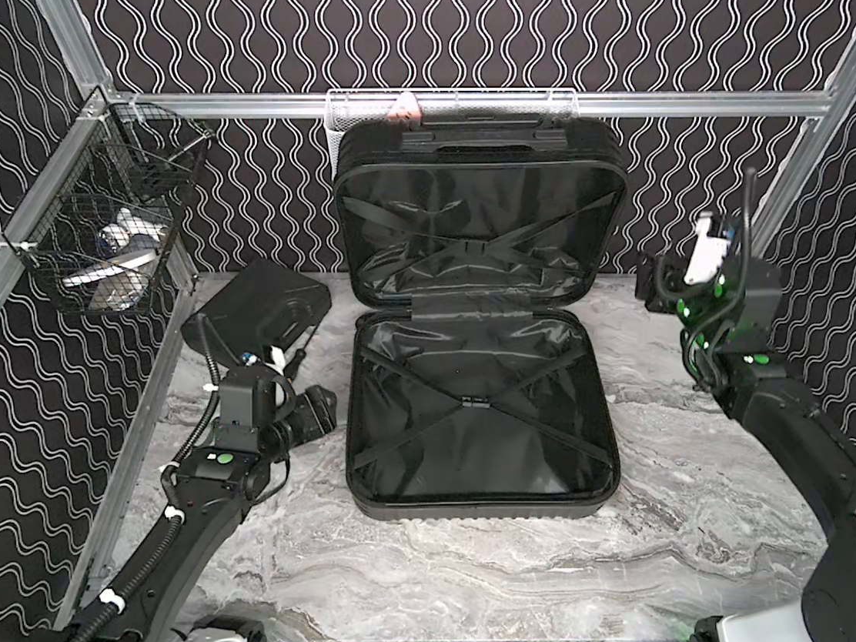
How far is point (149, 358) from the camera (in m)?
1.13
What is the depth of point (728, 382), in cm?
61.9
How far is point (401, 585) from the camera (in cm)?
83.6
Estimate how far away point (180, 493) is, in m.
0.56
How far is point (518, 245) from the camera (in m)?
0.89
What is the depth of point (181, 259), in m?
1.20
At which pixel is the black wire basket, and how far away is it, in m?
(98, 235), 0.855 m
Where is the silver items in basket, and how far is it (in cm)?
(120, 275), 74.9 cm
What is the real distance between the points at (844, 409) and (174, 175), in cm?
114.2
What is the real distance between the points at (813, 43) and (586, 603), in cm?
91.8
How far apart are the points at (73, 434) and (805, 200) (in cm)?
130.0
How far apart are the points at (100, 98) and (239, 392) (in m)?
0.61
